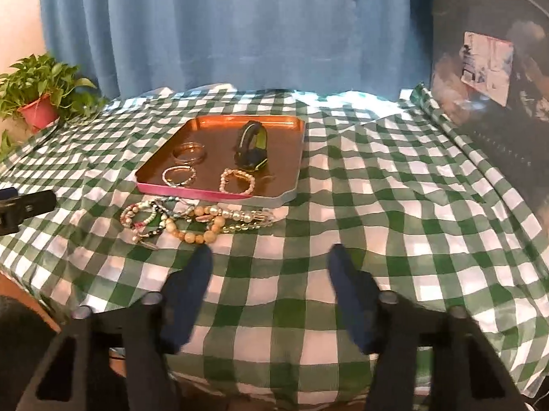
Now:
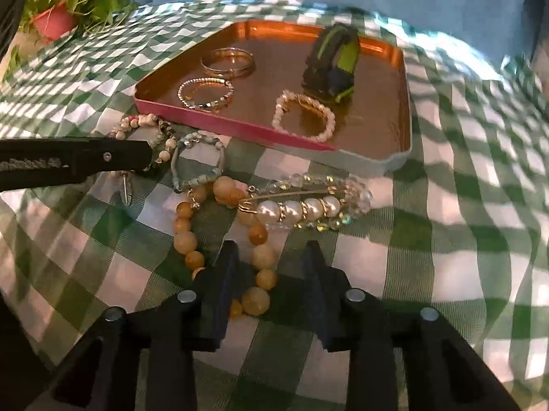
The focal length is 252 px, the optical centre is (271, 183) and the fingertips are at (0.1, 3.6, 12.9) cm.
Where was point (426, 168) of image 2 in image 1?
[311, 195]
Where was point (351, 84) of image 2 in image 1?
[265, 157]
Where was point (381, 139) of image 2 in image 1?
[283, 186]
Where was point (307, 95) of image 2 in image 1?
[239, 169]
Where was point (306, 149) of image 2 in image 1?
[239, 199]
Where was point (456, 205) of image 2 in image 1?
[331, 211]
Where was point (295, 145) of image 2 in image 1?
[233, 199]
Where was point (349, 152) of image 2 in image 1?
[260, 196]
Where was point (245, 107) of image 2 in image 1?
[204, 181]
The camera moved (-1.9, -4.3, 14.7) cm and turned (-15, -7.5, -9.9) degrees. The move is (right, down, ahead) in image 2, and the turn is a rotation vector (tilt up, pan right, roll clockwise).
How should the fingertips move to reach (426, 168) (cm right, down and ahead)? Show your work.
In image 1: (311, 195)
Lens distortion: too large to triangulate
Depth by eye ≈ 16.3 cm
Right of the camera ≈ 11.7 cm
Down from the camera ≈ -1.2 cm
From the fingertips = (right, down, depth) - fingertips = (11.7, -1.2, 16.3) - (0.1, 3.6, 12.9) = (11.6, -4.8, 3.4) cm
Would the fingertips close on that exact spot? no
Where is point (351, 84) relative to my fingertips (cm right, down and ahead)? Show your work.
In image 1: (265, 157)
Lens distortion: too large to triangulate
Depth by eye ≈ 21.4 cm
Right of the camera ≈ 7.6 cm
Down from the camera ≈ -9.3 cm
From the fingertips = (right, down, depth) - fingertips = (7.6, -9.3, 21.4) - (0.1, 3.6, 12.9) = (7.5, -12.9, 8.5) cm
Would the fingertips close on that exact spot? no
